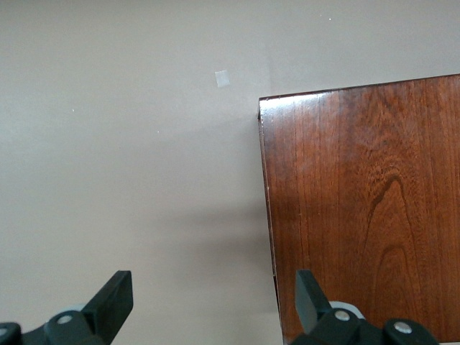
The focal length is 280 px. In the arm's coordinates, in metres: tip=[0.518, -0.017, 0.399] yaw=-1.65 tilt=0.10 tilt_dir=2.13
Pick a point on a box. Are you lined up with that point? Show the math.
Box: at (359, 208)
Where the gripper would land: (242, 177)
Gap right in the picture ~ 0.154 m
Gap up in the picture ~ -0.009 m
Picture right, in the arm's axes = (cos(yaw), sin(yaw)) = (cos(-1.65), sin(-1.65)) = (-0.079, -0.997)
Picture up, in the arm's axes = (-sin(yaw), cos(yaw)) = (0.997, -0.079)
Move = gap right * picture right + gap up * picture up = 0.154 * (-0.079, -0.997) + (-0.009) * (0.997, -0.079) = (-0.021, -0.153) m
Target = tip + move = (0.518, -0.017) + (-0.021, -0.153) = (0.497, -0.170) m
Distance to move = sqrt((-0.021)**2 + (-0.153)**2) = 0.154 m
Lined up (within 0.02 m)? 0.154 >= 0.02, so no
